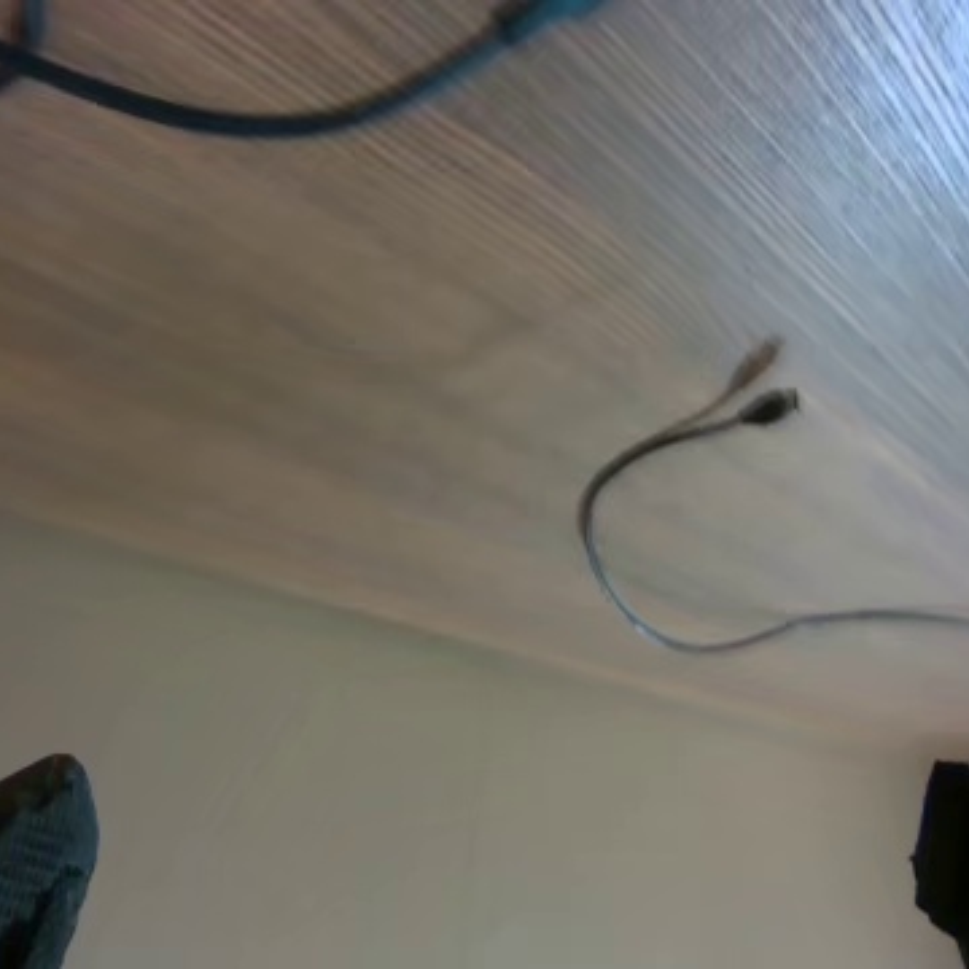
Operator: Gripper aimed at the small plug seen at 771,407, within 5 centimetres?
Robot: No
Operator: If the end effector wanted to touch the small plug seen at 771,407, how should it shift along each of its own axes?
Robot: Right by 8.6 centimetres, down by 3.1 centimetres and forward by 21.5 centimetres
